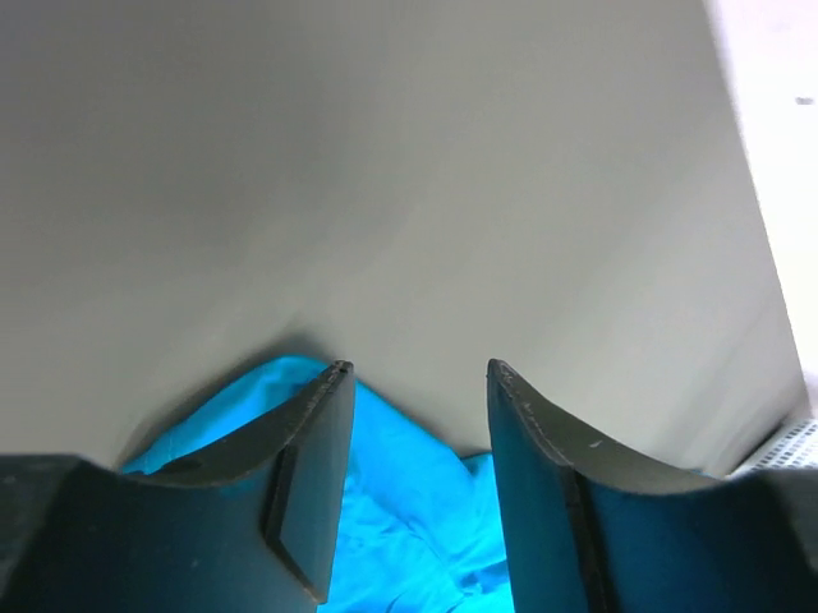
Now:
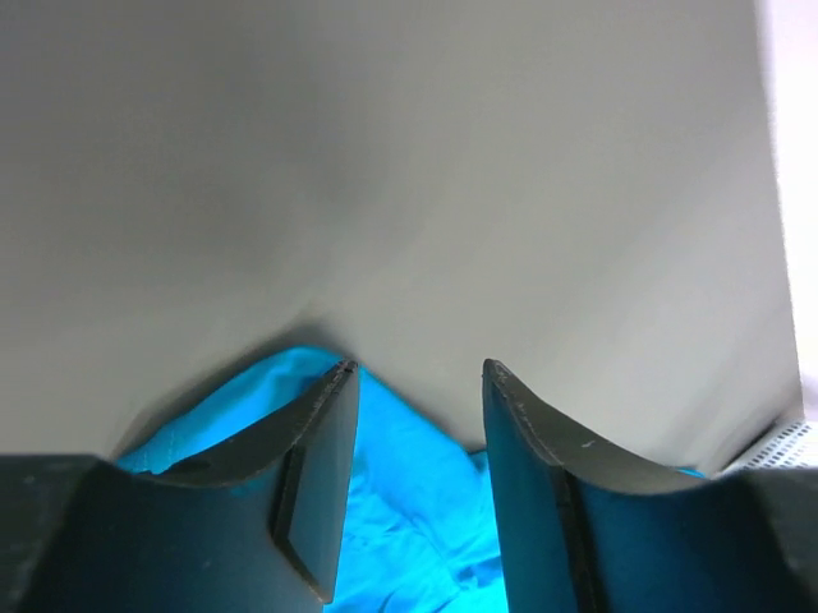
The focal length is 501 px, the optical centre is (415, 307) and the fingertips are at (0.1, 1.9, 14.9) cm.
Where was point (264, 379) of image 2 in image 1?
[255, 387]
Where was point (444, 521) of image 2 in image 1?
[441, 525]
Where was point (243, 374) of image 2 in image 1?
[234, 384]
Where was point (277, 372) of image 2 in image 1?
[268, 380]
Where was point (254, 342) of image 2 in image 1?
[246, 351]
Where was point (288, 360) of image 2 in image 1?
[277, 369]
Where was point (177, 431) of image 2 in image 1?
[175, 437]
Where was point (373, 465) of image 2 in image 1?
[365, 467]
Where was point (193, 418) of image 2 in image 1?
[189, 425]
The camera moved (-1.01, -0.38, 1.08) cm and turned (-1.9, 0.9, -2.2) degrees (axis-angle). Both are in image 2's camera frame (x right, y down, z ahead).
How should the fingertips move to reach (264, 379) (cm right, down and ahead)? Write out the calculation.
Match in image 1: (255, 387)
Lens distortion: small
Corrected for the turn = (255, 387) rotated by (1.9, -0.9, 2.2) degrees = (244, 364)
Shift in x = 244 - 264 = -20 px
Pixels from centre = 244 - 415 = -171 px
Depth = (focal length * move right - pixels from centre * move ahead) / shift = (501 * (-1.01) - (-171) * 1.08) / (-20) = (-506.01 - (-184.68)) / (-20) = -321.33 / (-20) = 16.1 cm
Right of the camera = (x - centre x) * depth / focal length = (264 - 415) * 16.1 / 501 = -4.9 cm
Down from the camera = (y - centre y) * depth / focal length = (379 - 307) * 16.1 / 501 = 2.3 cm
From the fingertips = (right, down, depth) - fingertips = (-4.9, 2.3, 16.1) - (0.1, 1.9, 14.9) = (-5.0, 0.4, 1.2) cm
If I closed now, would that point be between the fingertips? maybe
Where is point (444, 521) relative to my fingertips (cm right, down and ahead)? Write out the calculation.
Match in image 1: (441, 525)
Lens distortion: small
Corrected for the turn = (441, 525) rotated by (1.9, -0.9, 2.2) degrees = (425, 506)
Shift in x = 425 - 444 = -19 px
Pixels from centre = 425 - 415 = 10 px
Depth = (focal length * move right - pixels from centre * move ahead) / shift = (501 * (-1.01) - 10 * 1.08) / (-19) = (-506.01 - 10.8) / (-19) = -516.81 / (-19) = 27.2 cm
Right of the camera = (x - centre x) * depth / focal length = (444 - 415) * 27.2 / 501 = 1.6 cm
Down from the camera = (y - centre y) * depth / focal length = (521 - 307) * 27.2 / 501 = 11.6 cm
From the fingertips = (right, down, depth) - fingertips = (1.6, 11.6, 27.2) - (0.1, 1.9, 14.9) = (1.5, 9.7, 12.3) cm
If I closed now, would that point be between the fingertips? no
